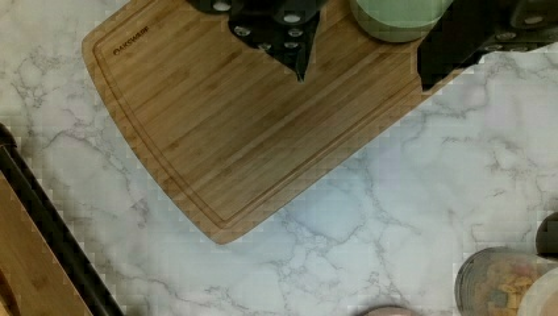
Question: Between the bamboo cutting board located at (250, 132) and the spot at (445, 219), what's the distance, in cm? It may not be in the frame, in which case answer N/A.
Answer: Approximately 23.2 cm

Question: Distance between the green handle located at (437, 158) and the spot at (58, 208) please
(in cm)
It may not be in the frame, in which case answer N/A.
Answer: N/A

